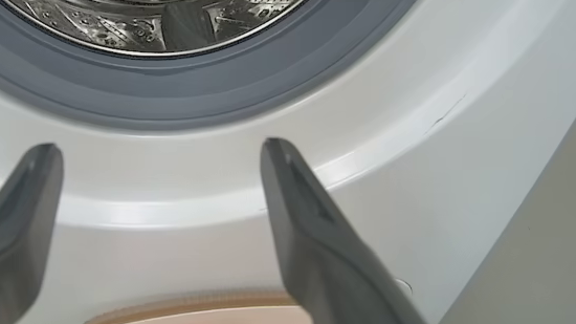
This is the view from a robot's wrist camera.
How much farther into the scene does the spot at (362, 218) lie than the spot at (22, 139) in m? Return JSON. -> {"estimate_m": 0.101}
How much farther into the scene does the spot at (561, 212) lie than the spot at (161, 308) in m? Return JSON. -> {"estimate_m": 0.423}
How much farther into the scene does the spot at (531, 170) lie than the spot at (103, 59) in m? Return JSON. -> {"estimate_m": 0.083}
